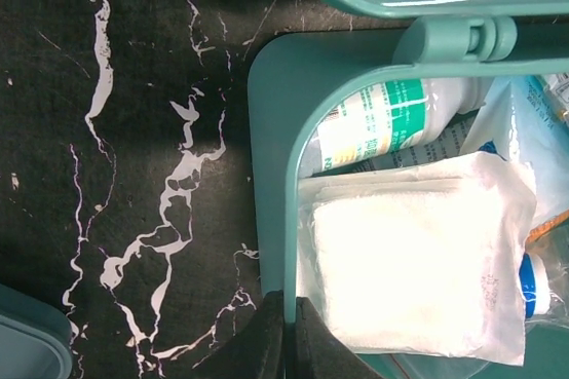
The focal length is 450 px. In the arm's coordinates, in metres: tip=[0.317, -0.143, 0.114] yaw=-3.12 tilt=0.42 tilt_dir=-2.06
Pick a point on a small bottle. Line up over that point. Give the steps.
Small bottle: pixel (392, 117)
Going straight down, the gripper lands at: (251, 197)
Offset right in the image ~ 0.051 m
Offset up in the image ~ 0.050 m
Image right, in the arm's axes = (cos(yaw), sin(yaw)) = (cos(-3.12), sin(-3.12)) = (-1.000, -0.022)
Image up, in the arm's axes = (-sin(yaw), cos(yaw)) = (0.022, -1.000)
Move = offset right * image right + offset up * image up = 0.051 * (-1.000, -0.022) + 0.050 * (0.022, -1.000) = (-0.050, -0.051) m
Goal = tip + move = (0.317, -0.143) + (-0.050, -0.051) = (0.267, -0.194) m
Distance to move = sqrt((-0.050)**2 + (-0.051)**2) = 0.071 m
Lined up before the move (within 0.02 m)? 0.071 >= 0.02, so no
